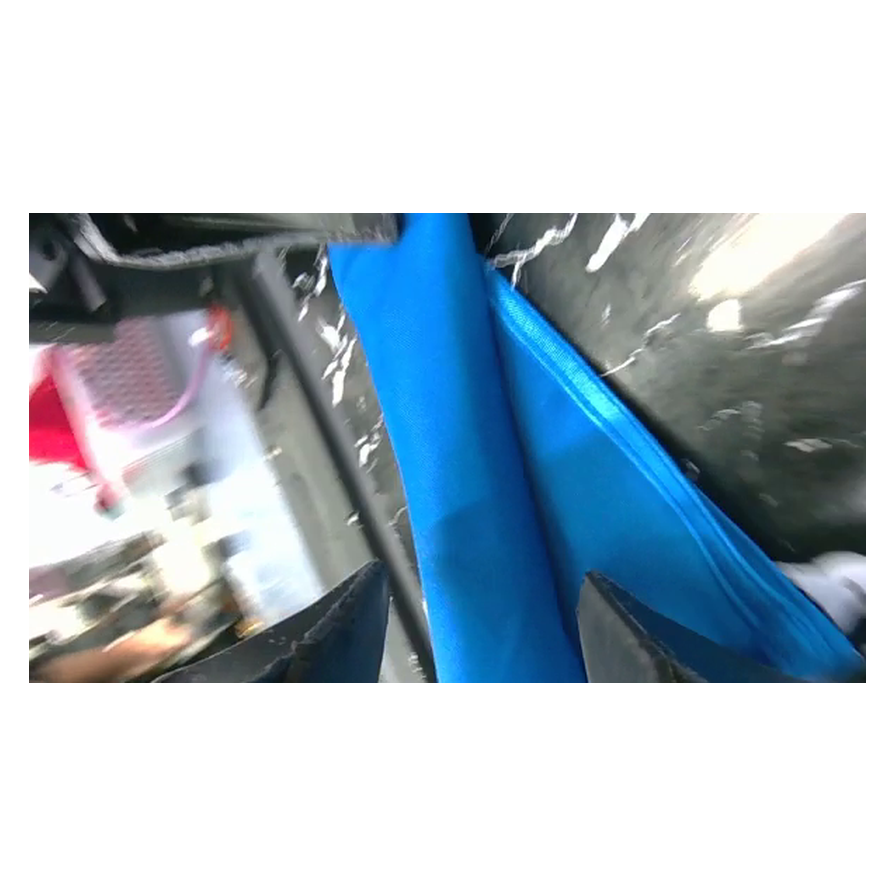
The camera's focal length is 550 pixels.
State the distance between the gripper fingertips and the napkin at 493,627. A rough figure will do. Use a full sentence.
The gap from the gripper tips to the napkin at 493,627 is around 2 centimeters.
